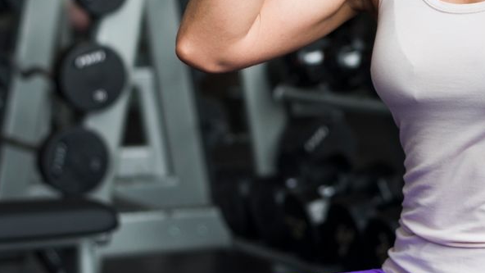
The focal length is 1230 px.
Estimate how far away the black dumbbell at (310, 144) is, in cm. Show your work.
Opposite edges: (279, 144), (354, 144)
Actual span: about 19.8 cm
Span in pixels = 354 - 279 = 75 px
Distance = focal length * actual span / span in pixels = 1230 * 19.8 / 75 = 324.7 cm
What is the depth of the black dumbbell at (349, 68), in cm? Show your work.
Opposite edges: (350, 38), (350, 92)
Actual span: about 13.0 cm
Span in pixels = 92 - 38 = 54 px
Distance = focal length * actual span / span in pixels = 1230 * 13.0 / 54 = 296.1 cm
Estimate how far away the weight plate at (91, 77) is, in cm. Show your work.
Opposite edges: (54, 77), (128, 77)
Actual span: about 18.9 cm
Span in pixels = 128 - 54 = 74 px
Distance = focal length * actual span / span in pixels = 1230 * 18.9 / 74 = 314.1 cm
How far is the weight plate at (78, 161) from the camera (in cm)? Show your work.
Opposite edges: (36, 161), (110, 161)
Actual span: about 18.9 cm
Span in pixels = 110 - 36 = 74 px
Distance = focal length * actual span / span in pixels = 1230 * 18.9 / 74 = 314.1 cm
